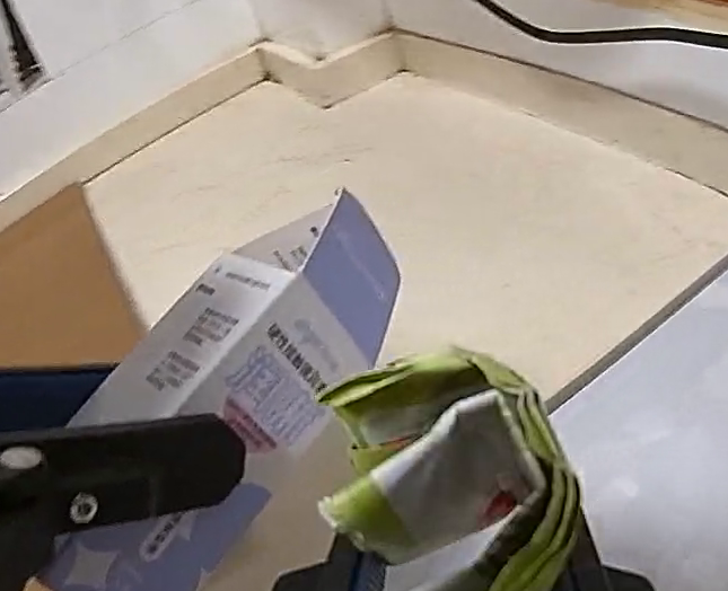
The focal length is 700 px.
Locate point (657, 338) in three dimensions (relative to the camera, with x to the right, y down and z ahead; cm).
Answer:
(13.6, 2.0, 30.2)

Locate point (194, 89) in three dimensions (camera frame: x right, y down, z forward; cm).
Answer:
(-18.4, -21.9, 70.3)

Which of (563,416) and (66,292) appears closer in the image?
(563,416)

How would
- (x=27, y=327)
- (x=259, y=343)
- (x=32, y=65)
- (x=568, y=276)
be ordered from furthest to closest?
(x=32, y=65) > (x=27, y=327) > (x=568, y=276) > (x=259, y=343)

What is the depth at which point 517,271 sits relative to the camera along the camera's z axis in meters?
0.367

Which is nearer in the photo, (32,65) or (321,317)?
(321,317)

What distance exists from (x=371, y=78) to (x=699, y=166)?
339 mm

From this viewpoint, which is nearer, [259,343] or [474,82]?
[259,343]

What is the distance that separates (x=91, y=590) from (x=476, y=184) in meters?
0.365

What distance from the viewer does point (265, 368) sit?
0.141m

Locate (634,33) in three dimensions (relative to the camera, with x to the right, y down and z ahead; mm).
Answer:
(136, -139, 321)

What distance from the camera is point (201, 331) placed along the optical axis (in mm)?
144

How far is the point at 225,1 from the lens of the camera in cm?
68.2

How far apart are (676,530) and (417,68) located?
0.485 meters

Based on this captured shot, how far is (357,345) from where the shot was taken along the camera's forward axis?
158 millimetres

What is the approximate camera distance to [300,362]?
0.480ft

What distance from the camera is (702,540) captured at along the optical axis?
0.729 ft

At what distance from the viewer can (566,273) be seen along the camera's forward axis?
353mm

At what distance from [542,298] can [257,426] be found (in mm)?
229

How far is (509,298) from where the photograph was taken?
352 mm

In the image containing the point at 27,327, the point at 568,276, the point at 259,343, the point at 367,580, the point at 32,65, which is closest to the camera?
the point at 367,580

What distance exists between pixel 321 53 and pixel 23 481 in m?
0.573

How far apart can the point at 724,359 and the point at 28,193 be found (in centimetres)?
65.2
